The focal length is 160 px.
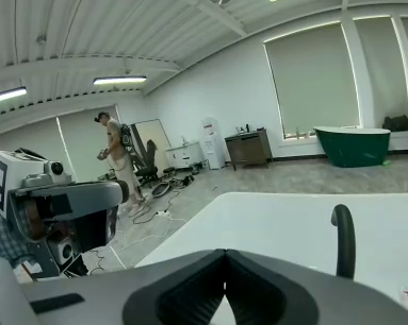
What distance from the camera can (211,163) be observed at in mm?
4434

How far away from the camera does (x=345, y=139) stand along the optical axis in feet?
6.52

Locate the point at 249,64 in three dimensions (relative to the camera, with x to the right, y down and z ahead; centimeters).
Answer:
(99.8, -228.0, 331.3)

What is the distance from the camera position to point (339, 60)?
2.23 metres

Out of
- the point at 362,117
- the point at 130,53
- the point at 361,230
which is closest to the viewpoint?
the point at 361,230

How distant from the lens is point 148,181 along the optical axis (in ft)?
14.67

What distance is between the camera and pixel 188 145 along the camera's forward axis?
455.2 cm

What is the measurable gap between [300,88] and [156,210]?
12.445ft

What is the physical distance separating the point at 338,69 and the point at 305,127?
139.2cm

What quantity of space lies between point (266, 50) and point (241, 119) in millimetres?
1699

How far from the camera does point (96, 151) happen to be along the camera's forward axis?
4.53 metres

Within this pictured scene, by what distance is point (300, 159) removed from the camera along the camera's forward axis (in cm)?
318.4

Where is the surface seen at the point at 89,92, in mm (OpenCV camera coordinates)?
(-3458, -2104, 4256)

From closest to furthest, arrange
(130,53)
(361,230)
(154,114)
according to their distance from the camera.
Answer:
(361,230), (130,53), (154,114)

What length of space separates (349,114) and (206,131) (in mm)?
3366

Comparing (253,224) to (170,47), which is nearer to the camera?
(253,224)

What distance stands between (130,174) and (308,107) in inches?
152.22

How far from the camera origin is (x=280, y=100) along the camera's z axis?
10.624 feet

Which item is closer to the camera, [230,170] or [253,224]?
[253,224]

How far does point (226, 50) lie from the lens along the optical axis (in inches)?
138.52

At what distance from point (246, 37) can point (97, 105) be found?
4.52 m

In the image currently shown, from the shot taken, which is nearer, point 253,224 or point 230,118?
point 253,224

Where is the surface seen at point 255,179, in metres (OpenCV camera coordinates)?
(0.982, 0.310, 2.928)
